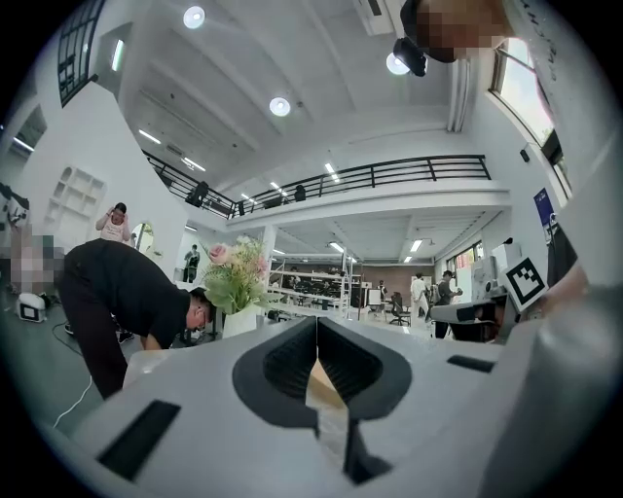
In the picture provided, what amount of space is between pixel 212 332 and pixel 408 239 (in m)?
4.934

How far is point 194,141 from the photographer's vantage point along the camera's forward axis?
14.165 ft

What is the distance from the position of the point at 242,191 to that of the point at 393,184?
7132 mm

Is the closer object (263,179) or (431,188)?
(431,188)

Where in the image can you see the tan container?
(322, 391)

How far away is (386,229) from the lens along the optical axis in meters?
3.816

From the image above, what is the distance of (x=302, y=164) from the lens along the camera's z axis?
17.706 ft

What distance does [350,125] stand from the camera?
3.529 metres

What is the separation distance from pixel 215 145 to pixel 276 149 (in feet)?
9.066

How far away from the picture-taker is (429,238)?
10.935 feet

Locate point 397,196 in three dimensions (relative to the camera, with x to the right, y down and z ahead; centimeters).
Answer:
(149.8, -87.8, 234.0)

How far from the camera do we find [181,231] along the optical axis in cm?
246.0

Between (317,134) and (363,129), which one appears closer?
(363,129)

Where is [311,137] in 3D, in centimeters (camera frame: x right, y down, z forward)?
(-5.0, -356.4, 417.6)

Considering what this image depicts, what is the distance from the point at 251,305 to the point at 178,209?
141.11 inches

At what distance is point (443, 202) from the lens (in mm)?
1934

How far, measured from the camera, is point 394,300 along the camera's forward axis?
4180mm

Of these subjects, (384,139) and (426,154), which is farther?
(384,139)
